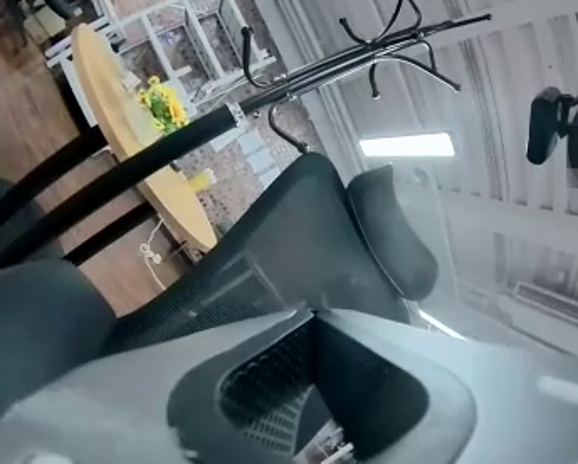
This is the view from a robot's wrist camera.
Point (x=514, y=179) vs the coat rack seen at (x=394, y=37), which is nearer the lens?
That would be the coat rack seen at (x=394, y=37).
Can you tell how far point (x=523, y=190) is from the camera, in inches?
58.9 inches.
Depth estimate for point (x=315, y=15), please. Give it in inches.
About 84.1 inches from the camera.
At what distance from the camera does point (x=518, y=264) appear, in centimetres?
185.7 centimetres from the camera.
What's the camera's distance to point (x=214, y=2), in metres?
Depth: 1.933 metres.
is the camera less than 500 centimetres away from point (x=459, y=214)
yes
